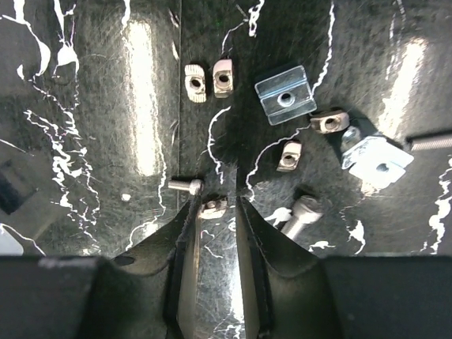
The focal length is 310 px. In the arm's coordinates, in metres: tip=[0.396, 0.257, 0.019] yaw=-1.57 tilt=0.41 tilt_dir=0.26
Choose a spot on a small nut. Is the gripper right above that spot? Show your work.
Small nut: pixel (215, 205)
Going straight down, the gripper lands at: (219, 192)
Error right in the image: about -0.002 m
Error up in the image: about -0.007 m
Image right, in the arm's axes = (cos(yaw), sin(yaw)) = (cos(-1.57), sin(-1.57)) = (0.001, -1.000)
Image up, in the arm's axes = (-sin(yaw), cos(yaw)) = (1.000, 0.001)
Move = error right * image right + error up * image up = -0.002 * (0.001, -1.000) + (-0.007) * (1.000, 0.001) = (-0.007, 0.002) m
New position = tip + move = (0.396, 0.257) + (-0.007, 0.002) = (0.389, 0.259) m
Distance to move = sqrt((-0.007)^2 + 0.002^2) = 0.007 m
Lined up (within 0.02 m)? 0.007 < 0.02, so yes
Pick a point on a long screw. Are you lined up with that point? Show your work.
Long screw: pixel (439, 138)
Going straight down, the gripper lands at: (219, 192)
Error right in the image: about 0.096 m
Error up in the image: about 0.033 m
Image right, in the arm's axes = (cos(yaw), sin(yaw)) = (cos(-1.57), sin(-1.57)) = (0.001, -1.000)
Image up, in the arm's axes = (-sin(yaw), cos(yaw)) = (1.000, 0.001)
Move = error right * image right + error up * image up = 0.096 * (0.001, -1.000) + 0.033 * (1.000, 0.001) = (0.033, -0.096) m
New position = tip + move = (0.396, 0.257) + (0.033, -0.096) = (0.429, 0.161) m
Distance to move = sqrt(0.033^2 + (-0.096)^2) = 0.102 m
Lined up (within 0.02 m)? 0.102 >= 0.02, so no
